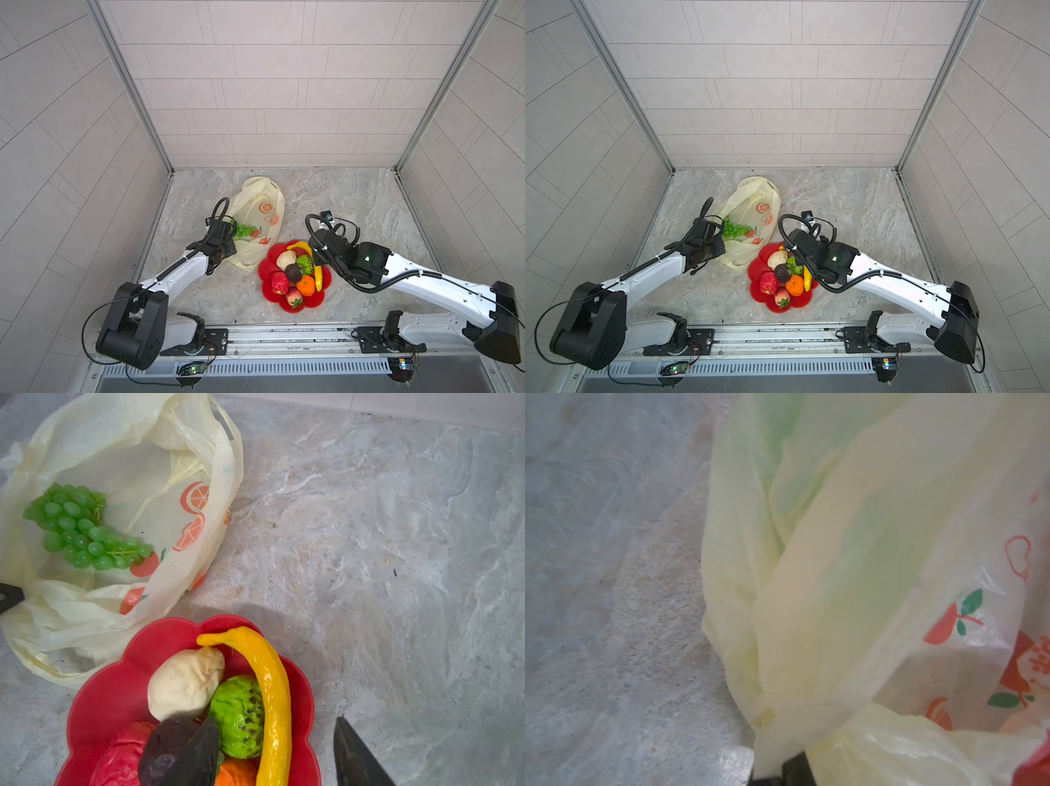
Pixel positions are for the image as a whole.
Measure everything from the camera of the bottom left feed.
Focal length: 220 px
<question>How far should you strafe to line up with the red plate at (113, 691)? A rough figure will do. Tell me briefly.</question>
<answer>Maybe 7 inches to the left.</answer>
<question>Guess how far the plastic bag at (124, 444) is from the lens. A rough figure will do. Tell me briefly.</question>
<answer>Maybe 11 inches.</answer>
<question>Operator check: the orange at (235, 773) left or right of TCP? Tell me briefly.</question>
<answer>I'd say left.</answer>
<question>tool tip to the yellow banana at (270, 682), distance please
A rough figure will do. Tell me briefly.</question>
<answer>I'd put it at 4 inches.</answer>
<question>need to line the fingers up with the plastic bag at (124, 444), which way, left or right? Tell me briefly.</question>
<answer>Left for the plastic bag at (124, 444).</answer>
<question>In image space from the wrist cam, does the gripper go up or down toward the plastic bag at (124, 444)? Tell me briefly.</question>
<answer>That's a move up.</answer>
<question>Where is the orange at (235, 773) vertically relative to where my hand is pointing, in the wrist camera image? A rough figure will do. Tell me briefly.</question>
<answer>Looks like 5 inches down.</answer>
